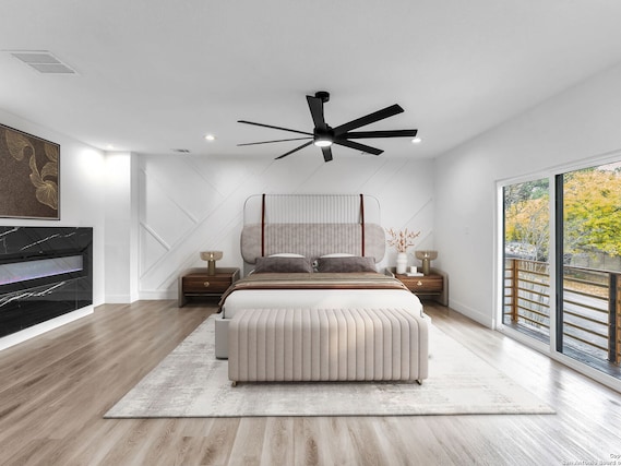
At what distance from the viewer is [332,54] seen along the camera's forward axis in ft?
7.87

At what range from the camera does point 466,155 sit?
480 centimetres

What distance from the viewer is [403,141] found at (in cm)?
475

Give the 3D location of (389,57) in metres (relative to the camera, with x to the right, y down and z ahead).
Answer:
(0.57, -1.28, 2.46)

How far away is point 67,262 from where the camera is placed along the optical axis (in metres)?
4.44

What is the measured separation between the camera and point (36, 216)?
3.97 meters

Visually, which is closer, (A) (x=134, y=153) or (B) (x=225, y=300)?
(B) (x=225, y=300)

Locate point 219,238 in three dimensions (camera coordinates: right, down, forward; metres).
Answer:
(-1.56, 0.09, 5.75)

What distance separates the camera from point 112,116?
12.2 ft

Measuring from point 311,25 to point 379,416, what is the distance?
2507 mm

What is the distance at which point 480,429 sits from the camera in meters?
2.05

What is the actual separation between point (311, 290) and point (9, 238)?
3300 mm

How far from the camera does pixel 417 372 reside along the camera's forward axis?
8.38 feet

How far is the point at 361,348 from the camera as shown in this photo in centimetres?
252

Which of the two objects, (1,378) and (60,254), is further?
(60,254)

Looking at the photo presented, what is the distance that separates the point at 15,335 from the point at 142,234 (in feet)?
7.92

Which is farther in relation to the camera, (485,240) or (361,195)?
(361,195)

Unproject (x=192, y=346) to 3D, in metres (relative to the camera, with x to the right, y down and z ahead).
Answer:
(-1.22, 1.18, 3.46)

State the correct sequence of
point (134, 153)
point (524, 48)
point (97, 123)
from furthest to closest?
point (134, 153)
point (97, 123)
point (524, 48)

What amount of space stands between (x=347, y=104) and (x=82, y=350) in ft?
11.9

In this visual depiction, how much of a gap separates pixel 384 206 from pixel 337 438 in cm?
438

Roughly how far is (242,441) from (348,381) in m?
1.00

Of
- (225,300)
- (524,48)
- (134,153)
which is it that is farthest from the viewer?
(134,153)
